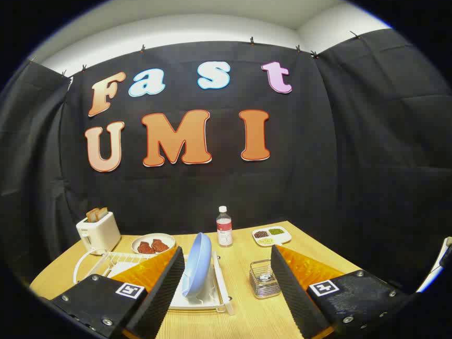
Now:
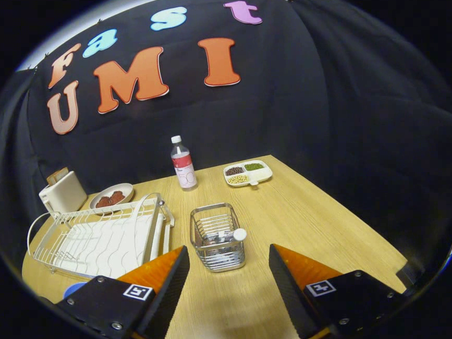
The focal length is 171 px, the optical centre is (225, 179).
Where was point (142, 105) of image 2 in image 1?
[185, 167]
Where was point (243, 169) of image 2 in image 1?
[268, 233]
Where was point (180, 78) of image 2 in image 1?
[221, 147]
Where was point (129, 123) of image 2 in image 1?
[171, 180]
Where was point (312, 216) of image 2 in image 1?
hidden
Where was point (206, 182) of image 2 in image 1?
[239, 241]
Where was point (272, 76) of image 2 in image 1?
[295, 152]
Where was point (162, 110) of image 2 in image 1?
[203, 175]
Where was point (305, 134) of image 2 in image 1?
[316, 202]
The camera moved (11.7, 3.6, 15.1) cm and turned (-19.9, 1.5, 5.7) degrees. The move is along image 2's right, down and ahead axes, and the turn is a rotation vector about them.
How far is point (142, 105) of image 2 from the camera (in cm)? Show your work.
Match in image 1: (185, 167)
Lens distortion: too large to triangulate
Depth ~ 58.1 cm
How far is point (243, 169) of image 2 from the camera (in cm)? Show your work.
Match in image 1: (268, 233)
Lens distortion: too large to triangulate
Depth ~ 57.5 cm
